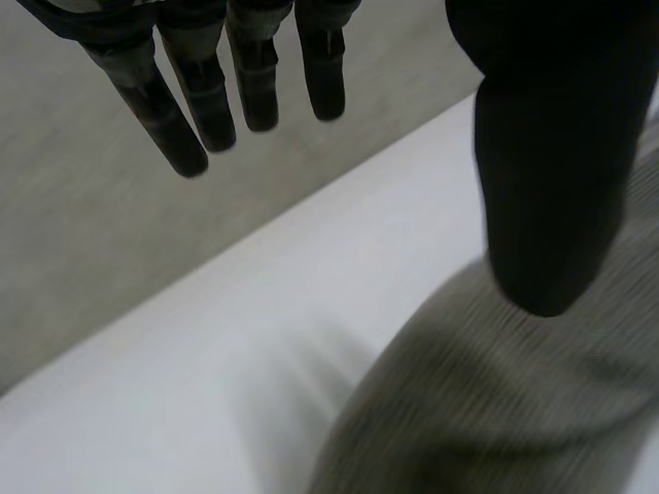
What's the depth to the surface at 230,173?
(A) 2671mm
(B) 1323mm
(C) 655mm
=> (C)
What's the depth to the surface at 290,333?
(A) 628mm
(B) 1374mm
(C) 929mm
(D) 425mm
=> (D)
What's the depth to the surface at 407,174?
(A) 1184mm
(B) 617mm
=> (B)
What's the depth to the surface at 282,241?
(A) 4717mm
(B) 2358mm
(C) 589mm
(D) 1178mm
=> (C)
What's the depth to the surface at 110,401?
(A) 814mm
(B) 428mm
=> (B)
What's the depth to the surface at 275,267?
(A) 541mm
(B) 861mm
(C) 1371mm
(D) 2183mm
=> (A)
